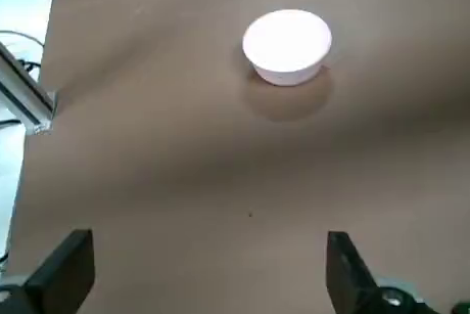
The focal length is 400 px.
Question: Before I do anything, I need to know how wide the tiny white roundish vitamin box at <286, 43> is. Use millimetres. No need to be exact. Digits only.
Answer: 118

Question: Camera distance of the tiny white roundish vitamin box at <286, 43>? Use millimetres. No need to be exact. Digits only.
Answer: 548

